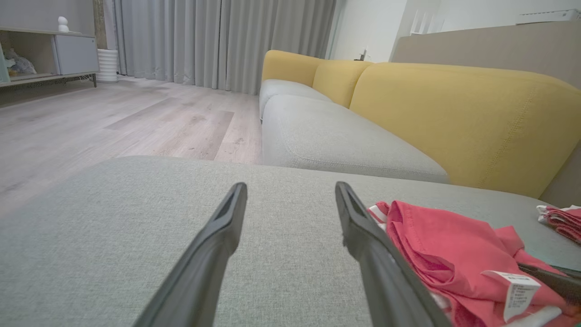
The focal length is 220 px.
Locate a pale wood floor and estimate the distance from the camera (cm). If something is missing from the image, reply "can't see it".
=> <113, 118>, 152 centimetres
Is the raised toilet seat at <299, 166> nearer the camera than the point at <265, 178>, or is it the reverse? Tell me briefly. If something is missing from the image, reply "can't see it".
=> can't see it
Which has the larger distance to the camera, the grey sofa seat at <327, 141> or the point at <135, 23>? Tell me briefly. If something is missing from the image, reply "can't see it".
=> The point at <135, 23> lies farther out.
Which is the closer of the two, the point at <168, 151> or the low cabinet? Tell me briefly. If something is missing from the image, reply "can't see it".
=> The closer one is the point at <168, 151>.
How far from the camera would you say the point at <70, 264> is? Roughly is fine. Tell me briefly.
=> Somewhere near 18 centimetres.
in the picture how much farther away the yellow backrest at <454, 118> is than the point at <529, 256>
Roughly is fine. Tell me briefly. If something is missing from the image, reply "can't see it".
=> 50 centimetres farther.
